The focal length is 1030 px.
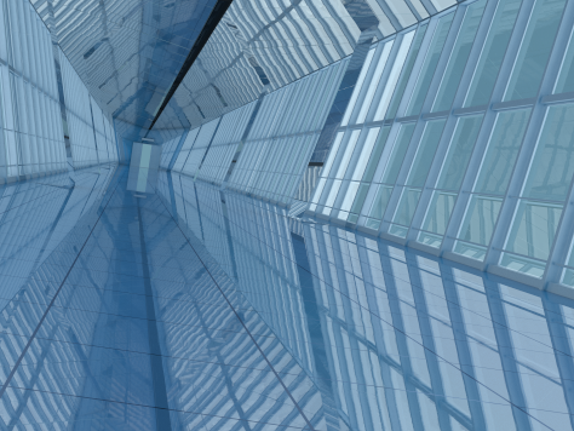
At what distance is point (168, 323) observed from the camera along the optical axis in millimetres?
5670

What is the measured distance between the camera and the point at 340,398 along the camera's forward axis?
4482 mm

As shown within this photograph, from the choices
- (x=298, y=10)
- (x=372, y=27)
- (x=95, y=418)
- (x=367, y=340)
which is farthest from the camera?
(x=372, y=27)

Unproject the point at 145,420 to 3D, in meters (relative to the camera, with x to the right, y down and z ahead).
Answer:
(-0.44, 0.59, 3.60)

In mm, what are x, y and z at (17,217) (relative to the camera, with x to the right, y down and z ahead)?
(-2825, 56, 11437)

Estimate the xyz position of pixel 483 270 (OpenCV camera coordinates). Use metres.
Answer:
(2.48, 0.59, 14.60)

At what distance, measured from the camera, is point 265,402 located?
4177mm

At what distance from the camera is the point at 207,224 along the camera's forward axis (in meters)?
15.8

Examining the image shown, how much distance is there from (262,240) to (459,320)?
6114 mm

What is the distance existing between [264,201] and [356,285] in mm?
26086

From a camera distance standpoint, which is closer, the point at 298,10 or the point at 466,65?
the point at 466,65

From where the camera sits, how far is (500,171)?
106ft

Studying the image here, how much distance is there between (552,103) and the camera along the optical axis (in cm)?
1442

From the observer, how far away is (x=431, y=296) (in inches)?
381

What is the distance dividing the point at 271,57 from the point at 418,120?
34.5 feet

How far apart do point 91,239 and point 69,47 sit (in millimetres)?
30678

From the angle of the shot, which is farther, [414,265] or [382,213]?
[382,213]

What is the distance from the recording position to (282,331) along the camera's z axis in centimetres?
608

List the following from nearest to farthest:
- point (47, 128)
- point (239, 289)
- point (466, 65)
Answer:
1. point (239, 289)
2. point (466, 65)
3. point (47, 128)

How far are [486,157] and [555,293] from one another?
20.8 meters

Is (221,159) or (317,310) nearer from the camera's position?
(317,310)

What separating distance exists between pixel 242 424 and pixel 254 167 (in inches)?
1505

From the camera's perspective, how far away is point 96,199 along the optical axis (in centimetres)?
1869
